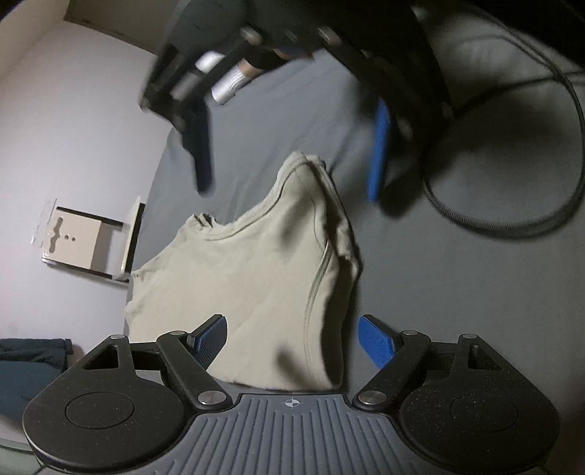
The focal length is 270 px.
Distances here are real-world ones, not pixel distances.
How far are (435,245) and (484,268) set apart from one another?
31 mm

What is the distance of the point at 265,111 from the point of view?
0.319m

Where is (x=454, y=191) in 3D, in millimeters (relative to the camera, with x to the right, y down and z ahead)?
(90, -36, 132)

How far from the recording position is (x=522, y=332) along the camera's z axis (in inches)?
3.49

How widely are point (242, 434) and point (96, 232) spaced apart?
175.7 cm

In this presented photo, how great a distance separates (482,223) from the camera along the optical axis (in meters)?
0.114

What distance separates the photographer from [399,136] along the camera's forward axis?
167 mm

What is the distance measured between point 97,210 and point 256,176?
1676 mm

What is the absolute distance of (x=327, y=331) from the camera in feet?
0.525

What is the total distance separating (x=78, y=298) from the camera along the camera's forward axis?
49.81 inches

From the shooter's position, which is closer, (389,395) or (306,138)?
(389,395)

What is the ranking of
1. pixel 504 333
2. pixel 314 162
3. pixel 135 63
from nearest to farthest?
pixel 504 333, pixel 314 162, pixel 135 63

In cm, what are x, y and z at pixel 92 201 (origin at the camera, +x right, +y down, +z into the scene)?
(-128.5, -35.1, 140.3)

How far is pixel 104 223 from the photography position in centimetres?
141.5

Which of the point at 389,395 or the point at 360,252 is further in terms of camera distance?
the point at 360,252

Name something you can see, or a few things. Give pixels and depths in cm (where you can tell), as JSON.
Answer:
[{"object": "grey bed sheet", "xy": [457, 292], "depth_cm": 11.9}, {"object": "beige shirt", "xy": [256, 278]}, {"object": "black cable", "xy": [512, 227]}, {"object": "wooden chair", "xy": [91, 245], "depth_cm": 131.8}]

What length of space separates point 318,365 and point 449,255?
0.097m

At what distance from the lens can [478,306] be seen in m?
0.109
